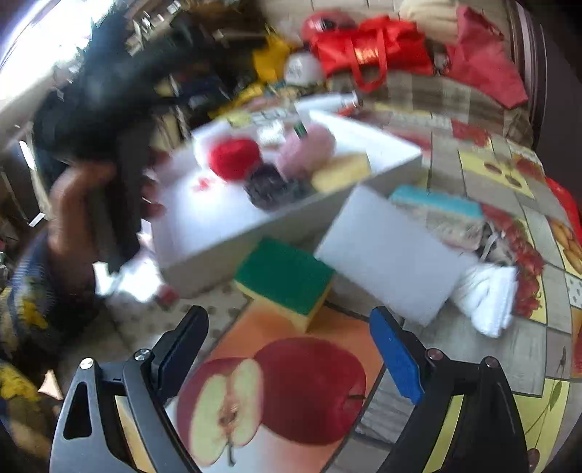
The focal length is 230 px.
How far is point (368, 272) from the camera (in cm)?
12.2
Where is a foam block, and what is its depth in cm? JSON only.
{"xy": [389, 254], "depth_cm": 11.8}
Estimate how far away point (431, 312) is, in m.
0.108
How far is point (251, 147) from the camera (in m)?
0.256
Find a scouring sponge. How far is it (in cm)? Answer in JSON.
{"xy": [284, 280], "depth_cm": 13.5}
